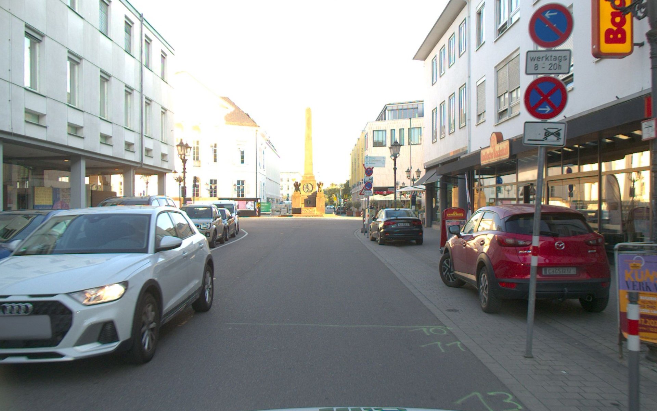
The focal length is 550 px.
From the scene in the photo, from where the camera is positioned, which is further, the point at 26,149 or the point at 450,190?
the point at 450,190

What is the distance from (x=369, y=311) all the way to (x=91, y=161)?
887 inches

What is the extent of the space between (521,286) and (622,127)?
4.90m

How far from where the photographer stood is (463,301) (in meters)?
9.03

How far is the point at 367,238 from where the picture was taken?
86.6 feet

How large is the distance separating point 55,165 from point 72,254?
24.6 metres

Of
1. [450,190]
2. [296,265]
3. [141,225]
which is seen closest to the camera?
[141,225]

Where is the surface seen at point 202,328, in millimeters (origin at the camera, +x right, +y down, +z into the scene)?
(-1627, 1492, 6821)

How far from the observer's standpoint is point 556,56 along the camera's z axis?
5360mm

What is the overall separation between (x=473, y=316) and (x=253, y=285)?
4397mm

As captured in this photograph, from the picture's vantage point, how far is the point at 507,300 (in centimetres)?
789

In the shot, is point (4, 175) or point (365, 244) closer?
point (4, 175)

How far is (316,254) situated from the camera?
17144 millimetres

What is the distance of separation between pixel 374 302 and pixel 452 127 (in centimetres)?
2306

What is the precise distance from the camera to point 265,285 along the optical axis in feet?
34.7

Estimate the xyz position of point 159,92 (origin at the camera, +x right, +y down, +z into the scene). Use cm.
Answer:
(-1084, -648, 3447)

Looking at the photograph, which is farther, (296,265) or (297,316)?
(296,265)

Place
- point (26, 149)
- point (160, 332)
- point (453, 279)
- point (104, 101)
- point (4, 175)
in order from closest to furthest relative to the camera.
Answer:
point (160, 332) → point (453, 279) → point (4, 175) → point (26, 149) → point (104, 101)

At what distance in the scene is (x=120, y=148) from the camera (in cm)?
2780

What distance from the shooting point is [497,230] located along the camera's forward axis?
816 centimetres

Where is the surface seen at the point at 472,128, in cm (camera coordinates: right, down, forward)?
(657, -334, 2628)

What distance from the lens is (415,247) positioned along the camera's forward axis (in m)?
20.7

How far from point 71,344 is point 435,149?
102 ft
